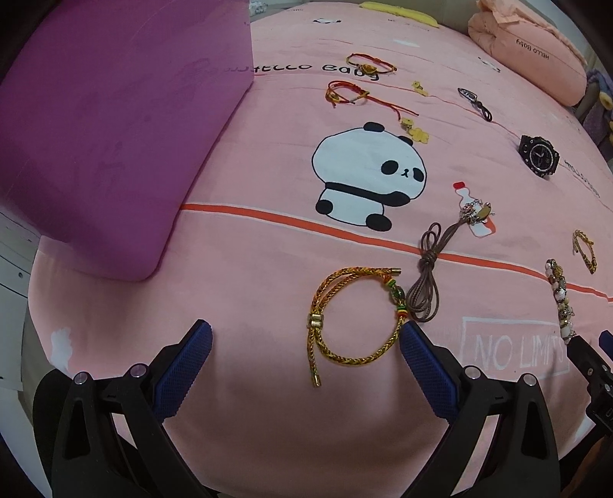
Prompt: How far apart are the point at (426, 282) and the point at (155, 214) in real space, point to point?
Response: Roughly 6.9 in.

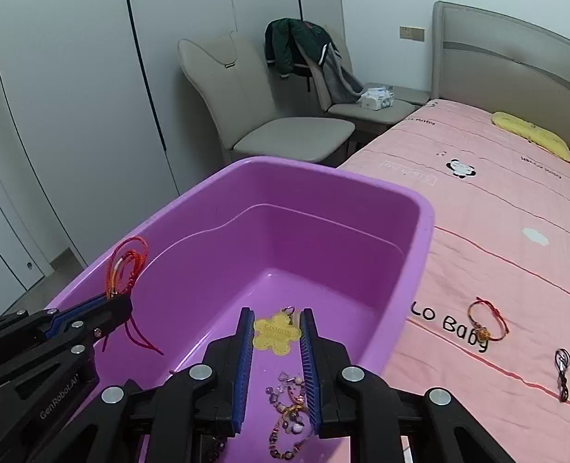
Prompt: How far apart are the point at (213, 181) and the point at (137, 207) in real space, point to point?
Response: Roughly 35.1 in.

